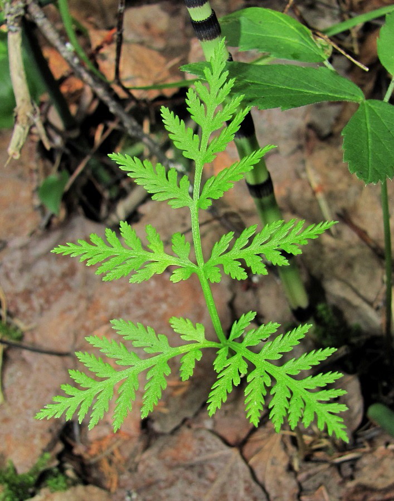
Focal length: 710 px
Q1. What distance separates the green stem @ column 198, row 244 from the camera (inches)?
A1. 6.1

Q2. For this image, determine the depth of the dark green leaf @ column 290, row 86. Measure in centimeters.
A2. 16.9

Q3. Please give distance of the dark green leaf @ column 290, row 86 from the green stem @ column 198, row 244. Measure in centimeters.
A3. 4.6

